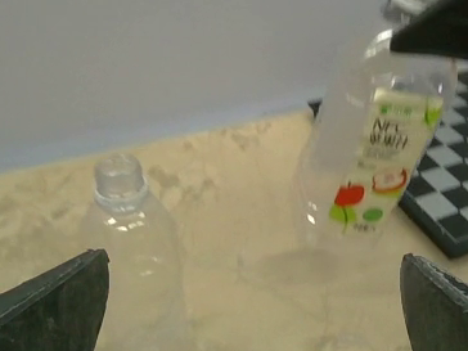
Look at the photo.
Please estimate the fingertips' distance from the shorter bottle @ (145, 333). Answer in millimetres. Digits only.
261
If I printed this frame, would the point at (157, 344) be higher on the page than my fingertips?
no
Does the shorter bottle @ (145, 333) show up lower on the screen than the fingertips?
yes
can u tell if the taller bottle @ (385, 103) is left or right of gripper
right
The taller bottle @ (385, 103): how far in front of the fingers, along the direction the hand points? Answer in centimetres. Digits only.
18.3
